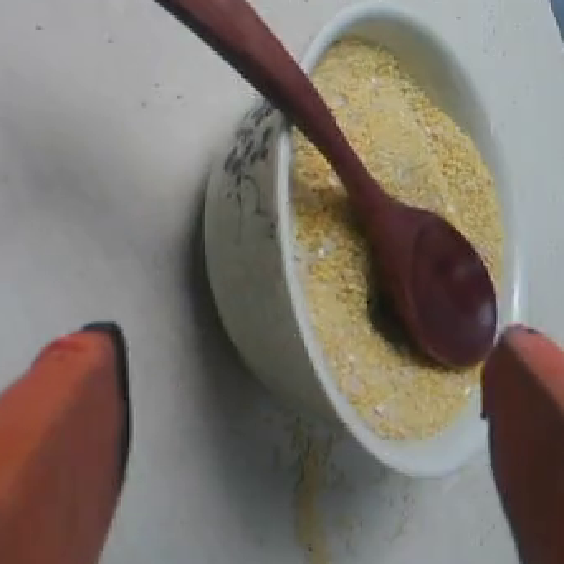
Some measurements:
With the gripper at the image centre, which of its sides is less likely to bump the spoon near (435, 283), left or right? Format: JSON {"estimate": "left"}
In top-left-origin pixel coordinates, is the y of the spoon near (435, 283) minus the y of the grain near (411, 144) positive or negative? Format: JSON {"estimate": "positive"}
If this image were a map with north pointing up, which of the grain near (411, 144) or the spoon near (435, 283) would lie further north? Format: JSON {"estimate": "the grain"}
